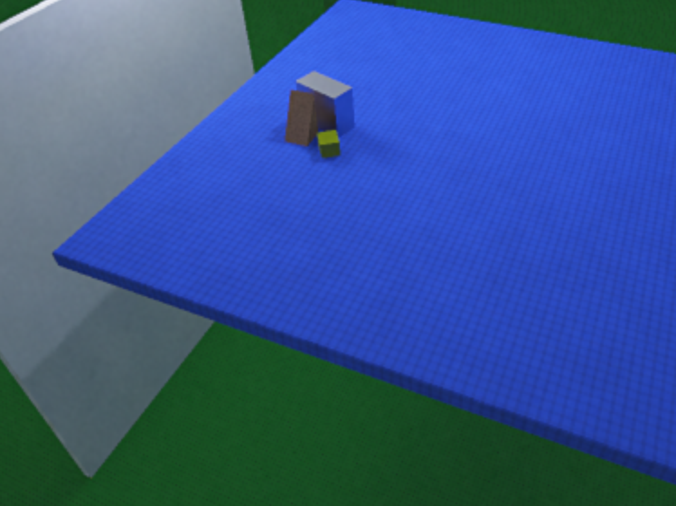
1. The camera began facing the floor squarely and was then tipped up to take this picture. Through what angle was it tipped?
approx. 45 degrees
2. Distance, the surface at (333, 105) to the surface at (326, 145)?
approx. 7.2cm
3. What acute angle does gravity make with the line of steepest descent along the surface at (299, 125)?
approx. 28 degrees
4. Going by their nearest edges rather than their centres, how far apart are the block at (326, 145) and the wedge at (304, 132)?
approx. 1.8cm
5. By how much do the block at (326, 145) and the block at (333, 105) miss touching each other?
approx. 1.4cm
